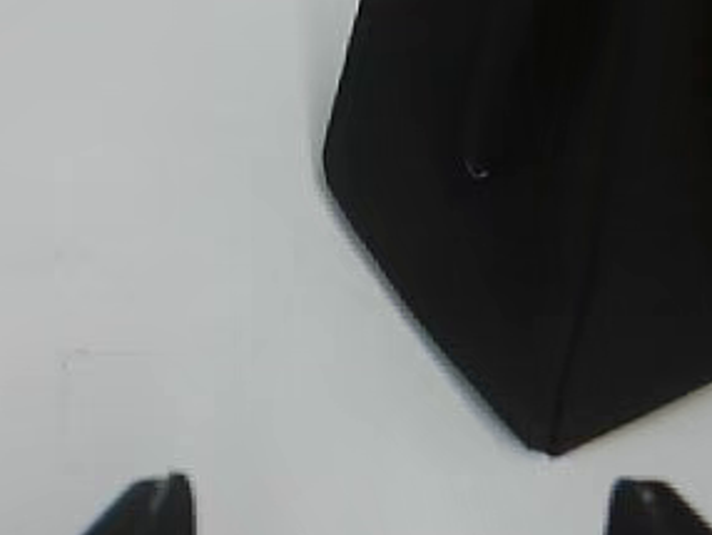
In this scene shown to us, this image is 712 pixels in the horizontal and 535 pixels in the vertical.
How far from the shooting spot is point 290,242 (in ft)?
1.472

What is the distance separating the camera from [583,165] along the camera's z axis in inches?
12.74

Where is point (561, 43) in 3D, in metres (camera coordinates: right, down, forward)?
(0.053, -0.058, 0.316)

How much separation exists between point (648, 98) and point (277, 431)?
0.541ft

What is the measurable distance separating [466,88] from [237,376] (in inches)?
5.04

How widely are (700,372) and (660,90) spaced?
122 millimetres

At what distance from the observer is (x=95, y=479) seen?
1.268ft

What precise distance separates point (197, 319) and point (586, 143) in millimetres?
165

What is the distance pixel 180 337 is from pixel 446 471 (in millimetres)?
103

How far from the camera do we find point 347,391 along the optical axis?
409 millimetres

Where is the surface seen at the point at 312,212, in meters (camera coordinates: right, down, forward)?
(-0.016, -0.021, 0.459)

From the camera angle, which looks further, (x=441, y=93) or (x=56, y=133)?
(x=56, y=133)

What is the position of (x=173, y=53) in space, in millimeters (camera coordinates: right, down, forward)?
(-77, -90, 511)

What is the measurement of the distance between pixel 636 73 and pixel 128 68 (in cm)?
26.1

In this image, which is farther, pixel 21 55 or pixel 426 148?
pixel 21 55

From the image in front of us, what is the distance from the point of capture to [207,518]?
14.93 inches

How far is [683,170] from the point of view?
33.1cm

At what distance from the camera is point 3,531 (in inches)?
14.75

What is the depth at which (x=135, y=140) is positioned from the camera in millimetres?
478

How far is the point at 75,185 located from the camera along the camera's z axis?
0.462 m
